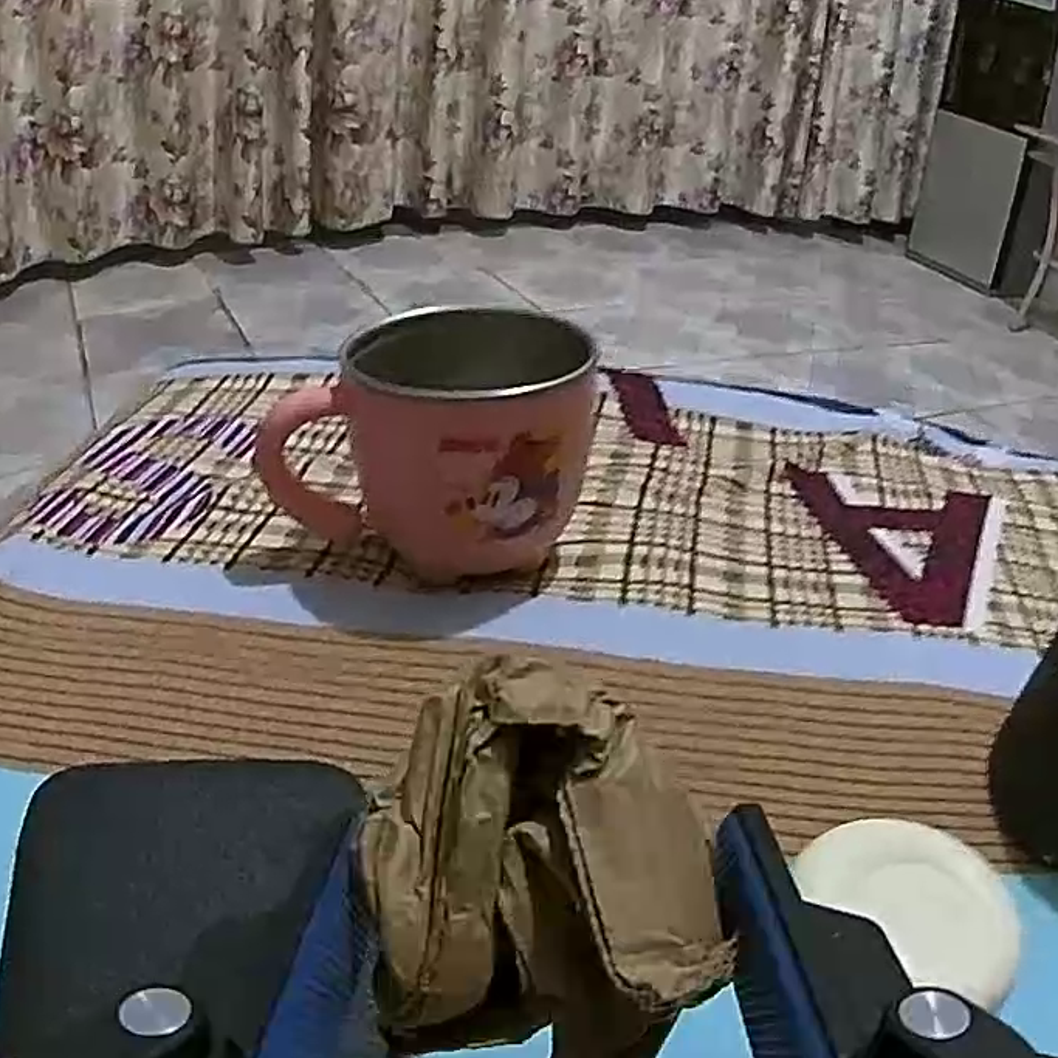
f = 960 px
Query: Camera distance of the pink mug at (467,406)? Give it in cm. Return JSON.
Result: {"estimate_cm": 25.2}
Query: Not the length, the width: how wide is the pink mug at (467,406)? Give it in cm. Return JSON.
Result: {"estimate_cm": 9.3}
